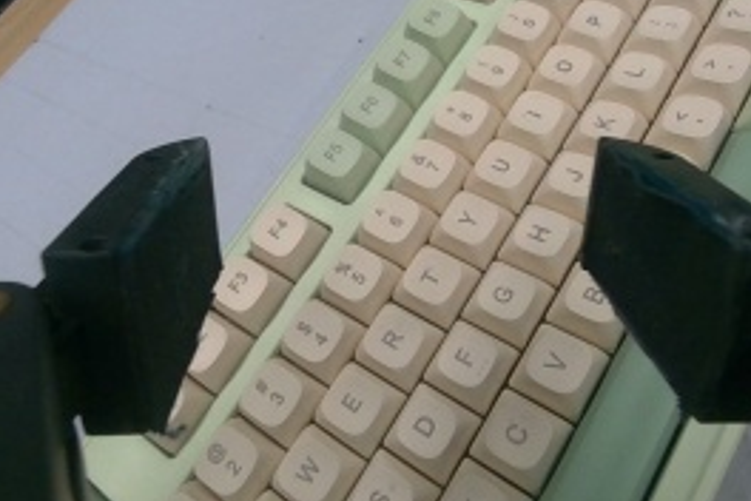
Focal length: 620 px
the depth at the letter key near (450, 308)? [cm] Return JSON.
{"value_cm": 15.9}
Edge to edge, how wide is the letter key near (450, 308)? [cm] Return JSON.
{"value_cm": 1.6}
